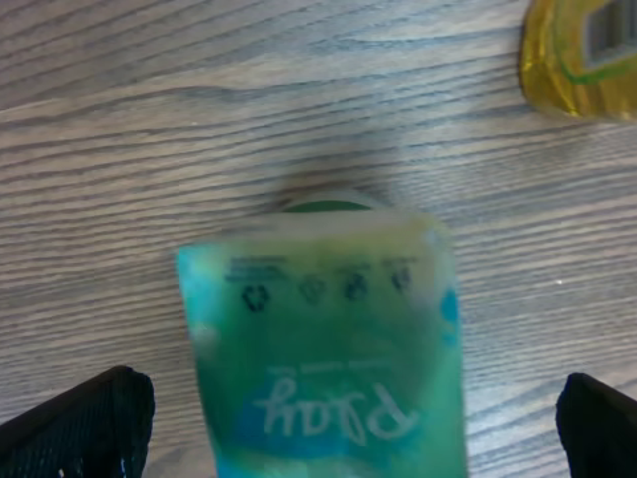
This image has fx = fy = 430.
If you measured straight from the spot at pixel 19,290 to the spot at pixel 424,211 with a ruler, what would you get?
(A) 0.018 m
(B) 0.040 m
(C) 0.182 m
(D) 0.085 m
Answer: (C) 0.182 m
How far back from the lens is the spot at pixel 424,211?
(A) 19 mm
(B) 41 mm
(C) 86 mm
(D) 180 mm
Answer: (D) 180 mm
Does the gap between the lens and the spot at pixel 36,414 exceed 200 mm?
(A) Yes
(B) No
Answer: (B) No
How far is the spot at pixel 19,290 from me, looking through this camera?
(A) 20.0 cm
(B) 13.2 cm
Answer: (A) 20.0 cm
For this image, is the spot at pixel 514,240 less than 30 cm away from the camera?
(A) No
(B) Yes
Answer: (B) Yes
